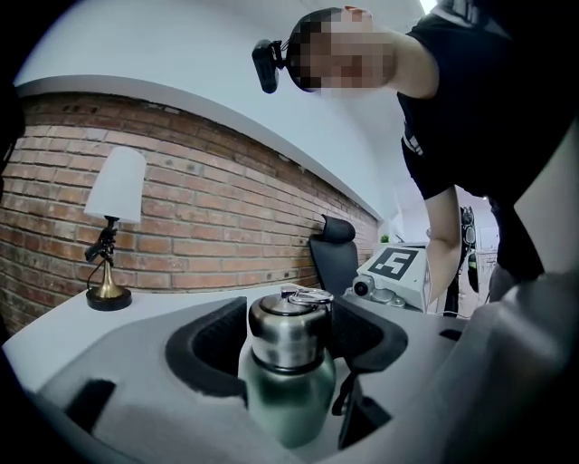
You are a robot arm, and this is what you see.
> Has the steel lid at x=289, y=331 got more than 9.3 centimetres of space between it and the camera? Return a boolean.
False
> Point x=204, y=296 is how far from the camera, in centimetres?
37.5 centimetres.
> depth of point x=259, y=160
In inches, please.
23.7 inches, roughly.
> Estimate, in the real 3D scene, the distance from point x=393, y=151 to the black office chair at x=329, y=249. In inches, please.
That's roughly 80.0 inches.
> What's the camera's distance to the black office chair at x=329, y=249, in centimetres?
77.1 centimetres, roughly.
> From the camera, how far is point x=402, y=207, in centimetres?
About 202.0 centimetres from the camera.
